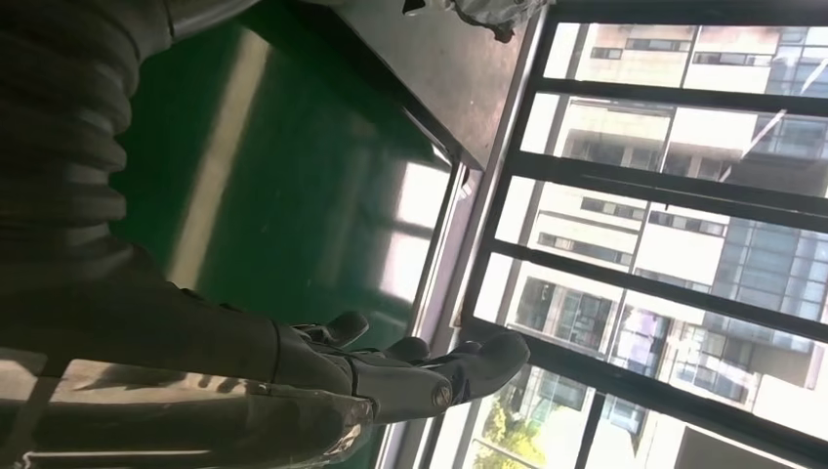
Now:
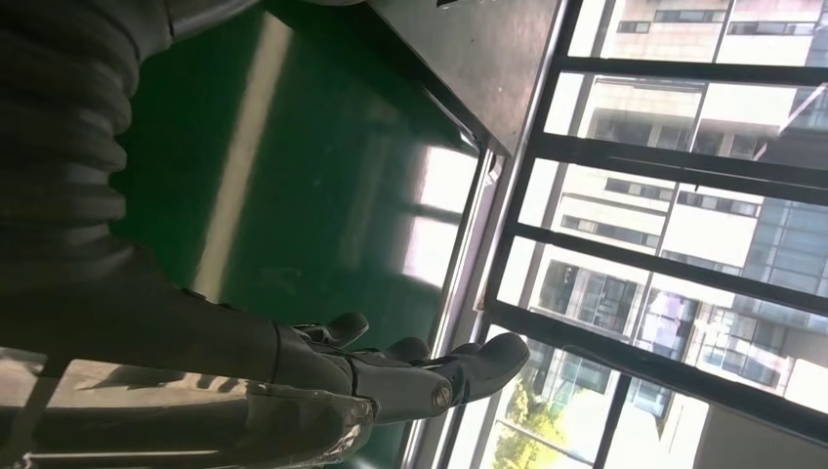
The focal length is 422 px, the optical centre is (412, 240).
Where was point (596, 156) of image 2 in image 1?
[571, 175]
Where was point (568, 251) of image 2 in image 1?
[545, 268]
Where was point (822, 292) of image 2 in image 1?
[785, 309]
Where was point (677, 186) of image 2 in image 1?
[648, 205]
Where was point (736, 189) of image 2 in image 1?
[704, 209]
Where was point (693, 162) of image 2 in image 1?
[664, 182]
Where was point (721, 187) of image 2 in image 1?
[690, 206]
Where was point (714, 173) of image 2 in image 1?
[683, 193]
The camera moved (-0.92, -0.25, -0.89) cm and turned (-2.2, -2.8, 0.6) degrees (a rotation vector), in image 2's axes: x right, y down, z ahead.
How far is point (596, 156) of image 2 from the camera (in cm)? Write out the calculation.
Same point in image 1: (571, 175)
Lens distortion: small
Corrected for the turn = (571, 175) rotated by (2.2, 2.8, -0.6) degrees = (595, 155)
Parallax in x = 595 - 596 = -1 px, too small to triangulate
Estimated depth ~ 228.1 cm
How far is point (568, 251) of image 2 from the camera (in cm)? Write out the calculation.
Same point in image 1: (545, 268)
Lens distortion: small
Corrected for the turn = (545, 268) rotated by (2.2, 2.8, -0.6) degrees = (568, 251)
Parallax in x = 568 - 568 = 0 px, too small to triangulate
Estimated depth ~ 226.2 cm
